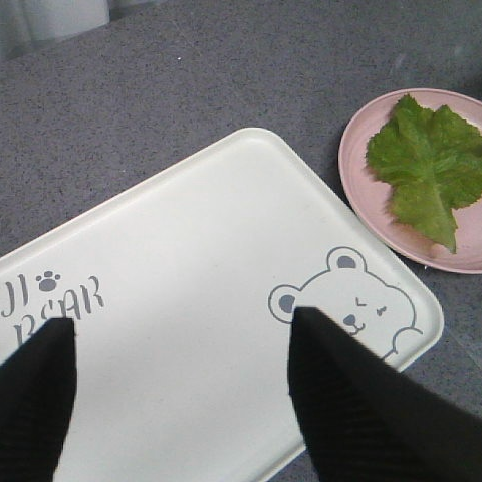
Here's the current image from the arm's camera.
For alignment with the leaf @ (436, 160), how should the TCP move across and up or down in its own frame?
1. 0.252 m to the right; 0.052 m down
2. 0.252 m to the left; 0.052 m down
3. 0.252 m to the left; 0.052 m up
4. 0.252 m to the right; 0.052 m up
1
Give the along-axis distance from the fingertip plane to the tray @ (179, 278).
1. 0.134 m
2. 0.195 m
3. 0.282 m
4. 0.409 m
3
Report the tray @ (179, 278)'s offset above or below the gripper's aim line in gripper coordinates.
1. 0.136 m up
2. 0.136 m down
2
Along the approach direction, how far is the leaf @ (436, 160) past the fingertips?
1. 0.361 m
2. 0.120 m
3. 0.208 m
1
